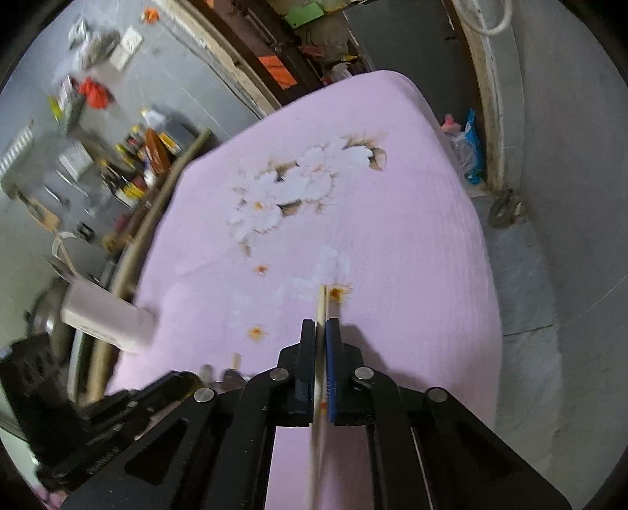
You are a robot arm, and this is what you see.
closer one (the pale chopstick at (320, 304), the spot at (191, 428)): the spot at (191, 428)
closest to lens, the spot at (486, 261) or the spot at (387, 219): the spot at (486, 261)
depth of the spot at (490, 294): 10.2 cm
